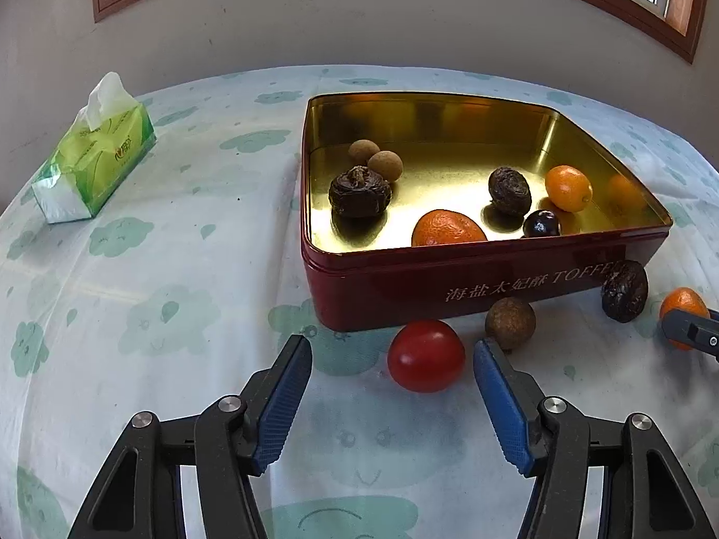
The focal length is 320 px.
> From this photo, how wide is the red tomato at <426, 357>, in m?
0.031 meters
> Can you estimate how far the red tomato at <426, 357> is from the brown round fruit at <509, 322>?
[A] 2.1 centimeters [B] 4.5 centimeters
B
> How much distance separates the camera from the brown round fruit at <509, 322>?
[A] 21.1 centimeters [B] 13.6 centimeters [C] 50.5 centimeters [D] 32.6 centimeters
B
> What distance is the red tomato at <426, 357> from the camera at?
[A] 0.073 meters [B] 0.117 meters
B
